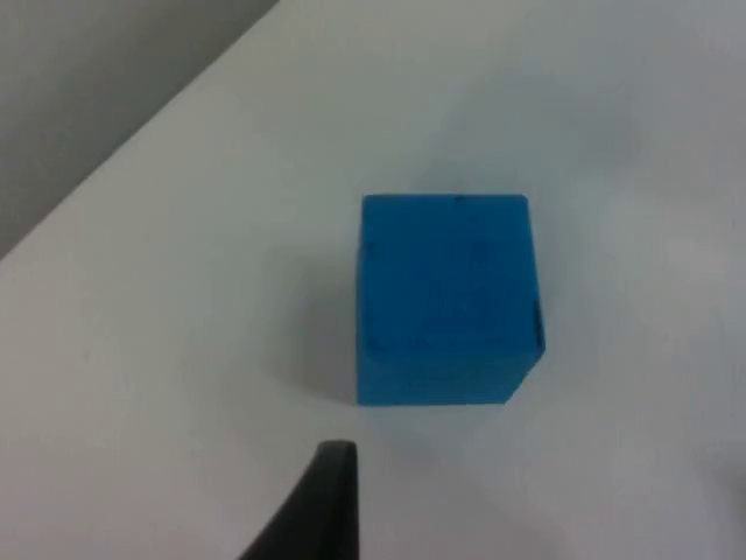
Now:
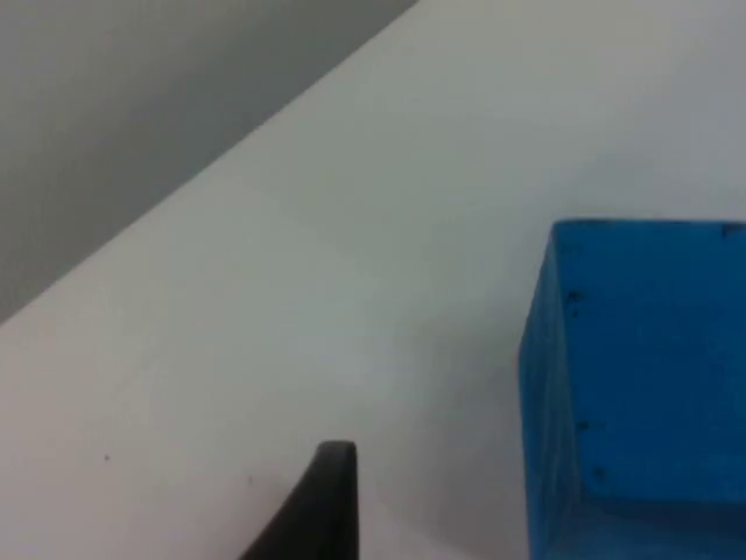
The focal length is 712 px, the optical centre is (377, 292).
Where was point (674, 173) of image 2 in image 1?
[466, 142]
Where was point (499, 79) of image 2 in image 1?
[347, 65]
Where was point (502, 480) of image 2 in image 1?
[342, 355]
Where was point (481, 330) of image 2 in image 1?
[331, 259]
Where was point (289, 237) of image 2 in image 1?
[193, 194]
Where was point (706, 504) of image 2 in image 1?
[428, 355]
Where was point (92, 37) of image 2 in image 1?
[30, 44]
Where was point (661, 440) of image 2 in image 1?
[408, 324]
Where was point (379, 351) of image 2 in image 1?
[262, 276]
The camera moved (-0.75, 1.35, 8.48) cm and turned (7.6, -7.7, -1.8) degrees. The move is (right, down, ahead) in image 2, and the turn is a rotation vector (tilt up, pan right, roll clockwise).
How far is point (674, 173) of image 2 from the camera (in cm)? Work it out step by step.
In image 1: (466, 142)
Lens distortion: small
With the camera's turn undone = (466, 142) rotated by (-7.6, 7.7, 1.8) degrees = (566, 240)
Disparity in x = 566 − 674 = -108 px
Pixels from centre = 566 − 377 = 189 px
Depth = (focal length × move right − pixels from centre × move ahead) ÷ disparity = (712 × (-0.75) − 189 × 8.48) ÷ (-108) = (-534 − 1602.72) ÷ (-108) = -2136.72 ÷ (-108) = 19.8 cm
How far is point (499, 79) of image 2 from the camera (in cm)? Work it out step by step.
In image 1: (347, 65)
Lens distortion: small
With the camera's turn undone = (347, 65) rotated by (-7.6, 7.7, 1.8) degrees = (448, 166)
Disparity in y = 166 − 79 = 87 px
Pixels from centre = 166 − 292 = -126 px
Depth = (focal length × move down − pixels from centre × move ahead) ÷ disparity = (712 × 1.35 − (-126) × 8.48) ÷ 87 = (961.2 − (-1068.48)) ÷ 87 = 2029.68 ÷ 87 = 23.3 cm
